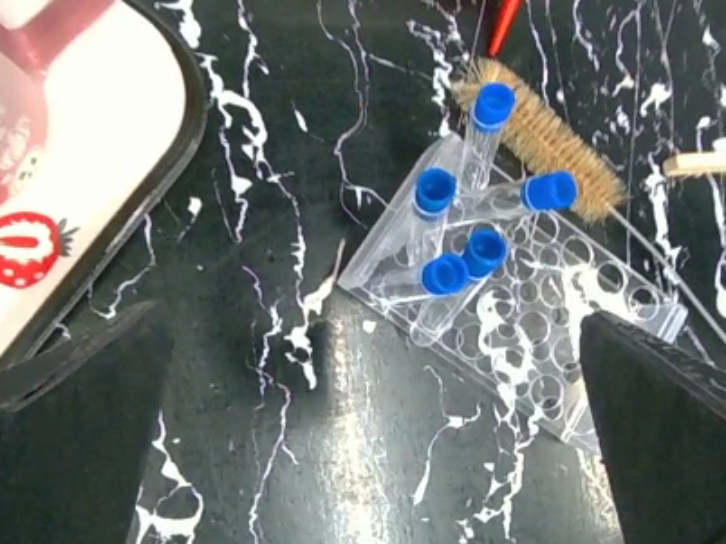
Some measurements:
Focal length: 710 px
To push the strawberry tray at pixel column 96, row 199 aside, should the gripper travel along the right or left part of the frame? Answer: Left.
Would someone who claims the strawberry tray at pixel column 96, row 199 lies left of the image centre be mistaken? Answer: No.
